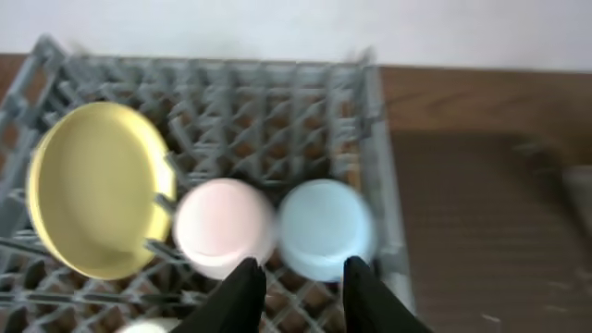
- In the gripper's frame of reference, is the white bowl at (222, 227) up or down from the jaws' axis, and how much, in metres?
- Down 0.13 metres.
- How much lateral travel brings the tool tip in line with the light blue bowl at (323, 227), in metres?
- Right 0.03 metres.
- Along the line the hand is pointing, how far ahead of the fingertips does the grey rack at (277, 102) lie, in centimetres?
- 43 centimetres.
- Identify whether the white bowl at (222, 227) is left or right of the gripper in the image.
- Left.
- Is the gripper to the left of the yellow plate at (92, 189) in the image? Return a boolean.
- False
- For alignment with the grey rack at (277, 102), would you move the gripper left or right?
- Left.
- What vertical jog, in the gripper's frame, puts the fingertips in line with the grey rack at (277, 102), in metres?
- Down 0.05 metres.
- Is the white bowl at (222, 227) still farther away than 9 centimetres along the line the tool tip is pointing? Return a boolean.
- True
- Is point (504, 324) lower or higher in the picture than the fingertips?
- Lower.
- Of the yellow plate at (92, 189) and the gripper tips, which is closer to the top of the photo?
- The yellow plate at (92, 189).
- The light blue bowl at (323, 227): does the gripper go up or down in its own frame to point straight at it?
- Down.
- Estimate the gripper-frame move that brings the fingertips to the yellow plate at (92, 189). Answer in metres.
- Left 0.21 metres, down 0.09 metres and forward 0.20 metres.
